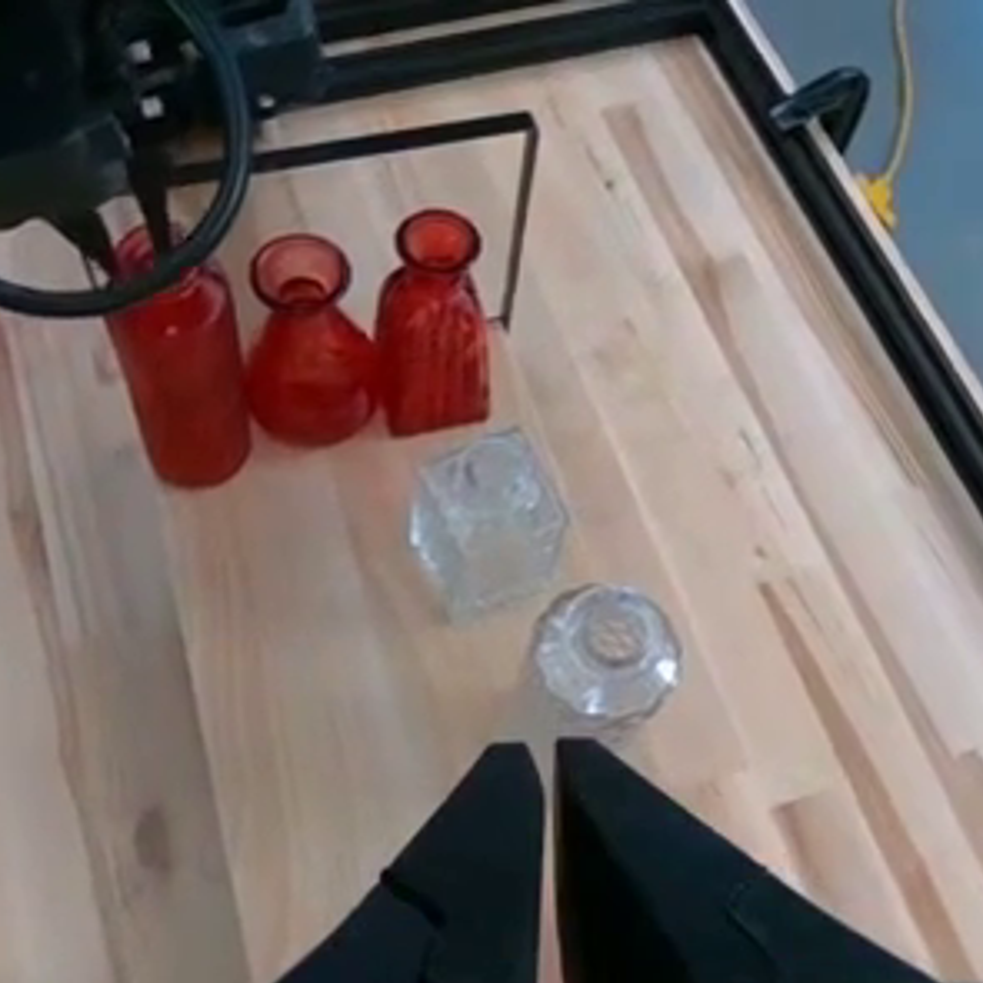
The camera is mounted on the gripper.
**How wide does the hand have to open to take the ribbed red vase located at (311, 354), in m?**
~0.050 m

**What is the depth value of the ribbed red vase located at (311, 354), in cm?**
~48.9 cm

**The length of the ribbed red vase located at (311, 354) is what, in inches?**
~3.9 in

